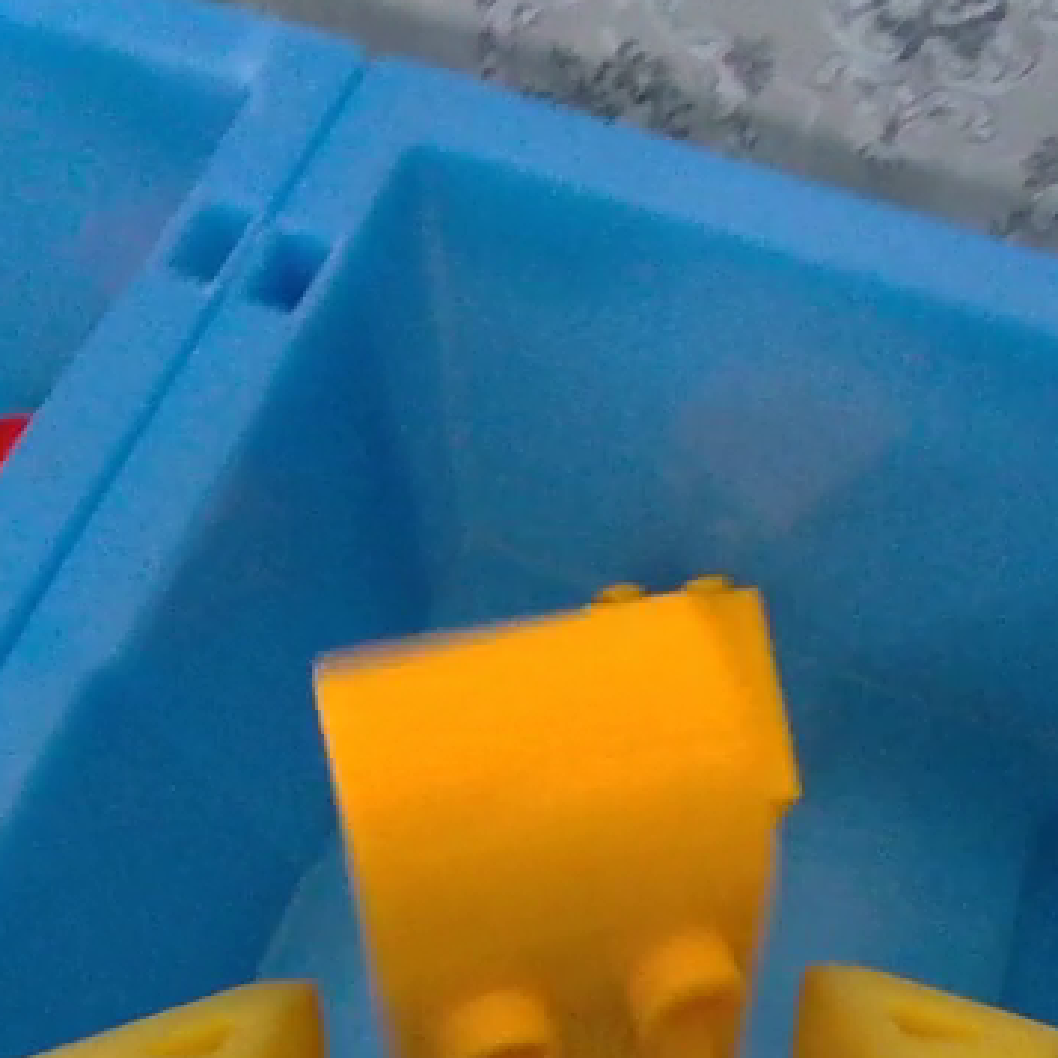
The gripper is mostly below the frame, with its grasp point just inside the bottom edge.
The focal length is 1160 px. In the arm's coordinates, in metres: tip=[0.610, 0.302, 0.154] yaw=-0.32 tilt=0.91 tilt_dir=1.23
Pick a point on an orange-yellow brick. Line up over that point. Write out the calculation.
Orange-yellow brick: pixel (563, 827)
Spot straight below the gripper: (561, 1032)
Error right in the image ~ 0.000 m
Error up in the image ~ 0.010 m
Image right, in the arm's axes = (cos(yaw), sin(yaw)) = (cos(-0.32), sin(-0.32)) = (0.949, -0.315)
Image up, in the arm's axes = (-sin(yaw), cos(yaw)) = (0.315, 0.949)
Move = error right * image right + error up * image up = 0.000 * (0.949, -0.315) + 0.010 * (0.315, 0.949) = (0.003, 0.009) m
New position = tip + move = (0.610, 0.302) + (0.003, 0.009) = (0.613, 0.311) m
Length of the move = sqrt(0.003**2 + 0.009**2) = 0.009 m
Lined up already (within 0.02 m)? 0.009 < 0.02, so yes
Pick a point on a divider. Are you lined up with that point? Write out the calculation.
Divider: pixel (156, 375)
Spot straight below the gripper: (561, 1032)
Error right in the image ~ -0.044 m
Error up in the image ~ 0.072 m
Image right, in the arm's axes = (cos(yaw), sin(yaw)) = (cos(-0.32), sin(-0.32)) = (0.949, -0.315)
Image up, in the arm's axes = (-sin(yaw), cos(yaw)) = (0.315, 0.949)
Move = error right * image right + error up * image up = -0.044 * (0.949, -0.315) + 0.072 * (0.315, 0.949) = (-0.019, 0.082) m
New position = tip + move = (0.610, 0.302) + (-0.019, 0.082) = (0.591, 0.384) m
Length of the move = sqrt((-0.019)**2 + 0.082**2) = 0.084 m
Lined up (within 0.02 m)? 0.084 >= 0.02, so no
